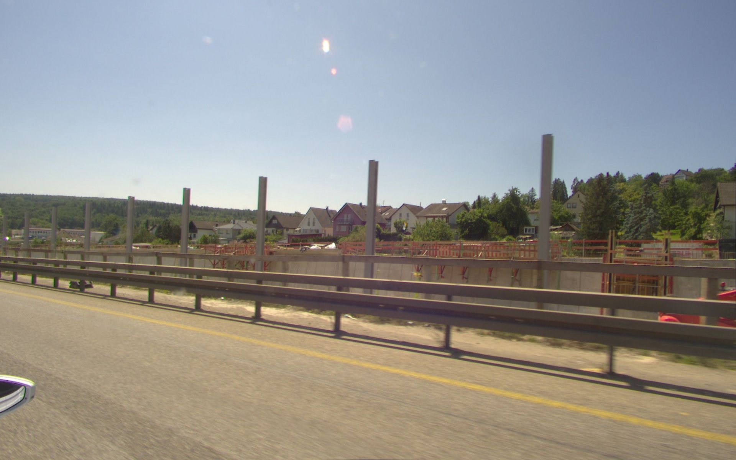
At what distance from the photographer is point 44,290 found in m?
11.5

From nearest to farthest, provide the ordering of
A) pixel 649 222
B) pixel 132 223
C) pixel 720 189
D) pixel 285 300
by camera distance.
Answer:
pixel 285 300, pixel 132 223, pixel 649 222, pixel 720 189

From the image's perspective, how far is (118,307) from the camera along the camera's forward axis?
28.7 feet

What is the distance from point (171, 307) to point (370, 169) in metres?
6.59

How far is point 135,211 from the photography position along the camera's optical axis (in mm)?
19863

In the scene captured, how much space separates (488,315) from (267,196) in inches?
837

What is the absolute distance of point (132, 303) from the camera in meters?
9.20

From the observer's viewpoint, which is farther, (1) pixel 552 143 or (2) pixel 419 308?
(2) pixel 419 308

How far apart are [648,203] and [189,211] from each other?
177 feet

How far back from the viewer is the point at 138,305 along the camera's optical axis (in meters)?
8.93

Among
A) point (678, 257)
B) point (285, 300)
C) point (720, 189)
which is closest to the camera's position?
point (285, 300)

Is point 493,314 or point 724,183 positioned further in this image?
point 724,183

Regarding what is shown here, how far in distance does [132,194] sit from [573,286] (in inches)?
1116

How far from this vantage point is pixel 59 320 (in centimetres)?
720

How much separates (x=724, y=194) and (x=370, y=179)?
79625 mm

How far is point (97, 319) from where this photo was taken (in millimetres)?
7340

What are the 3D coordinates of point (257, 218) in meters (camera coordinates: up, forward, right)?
(0.67, 14.32, -4.22)

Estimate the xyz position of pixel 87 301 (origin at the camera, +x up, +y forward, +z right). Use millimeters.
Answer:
(-1549, 9358, -6973)

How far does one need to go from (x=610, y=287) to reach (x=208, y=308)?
25.9 metres

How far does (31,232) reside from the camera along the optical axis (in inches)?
1102

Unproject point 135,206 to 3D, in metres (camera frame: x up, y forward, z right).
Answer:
(1.55, 19.91, -12.33)

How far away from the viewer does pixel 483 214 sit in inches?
3080

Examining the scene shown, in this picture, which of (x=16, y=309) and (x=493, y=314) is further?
(x=493, y=314)
